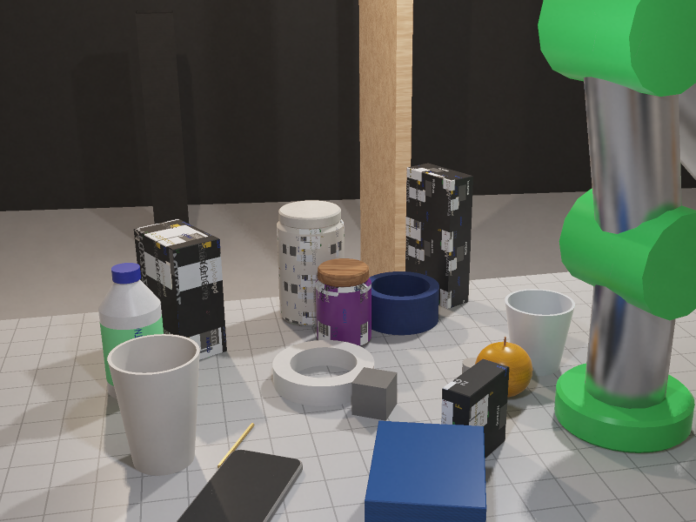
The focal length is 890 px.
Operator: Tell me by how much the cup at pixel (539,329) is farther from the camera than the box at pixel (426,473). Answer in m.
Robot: 0.265 m
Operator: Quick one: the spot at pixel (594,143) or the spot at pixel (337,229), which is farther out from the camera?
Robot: The spot at pixel (337,229)
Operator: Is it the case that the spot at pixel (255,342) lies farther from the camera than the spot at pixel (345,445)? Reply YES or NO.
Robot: YES
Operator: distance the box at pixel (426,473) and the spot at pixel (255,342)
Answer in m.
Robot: 0.432 m
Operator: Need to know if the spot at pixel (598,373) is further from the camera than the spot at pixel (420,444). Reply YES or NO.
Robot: YES
